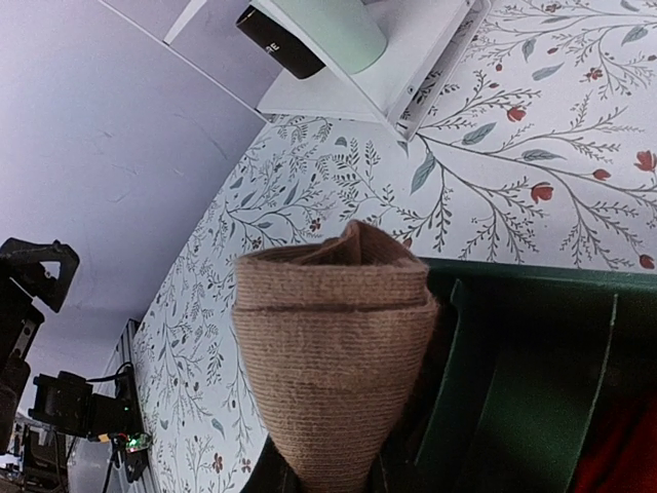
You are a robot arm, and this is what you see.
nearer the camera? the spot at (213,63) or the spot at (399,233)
The spot at (399,233)
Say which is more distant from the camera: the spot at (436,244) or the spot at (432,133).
The spot at (432,133)
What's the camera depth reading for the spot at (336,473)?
Approximately 6.3 centimetres
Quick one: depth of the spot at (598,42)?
Approximately 19.2 centimetres
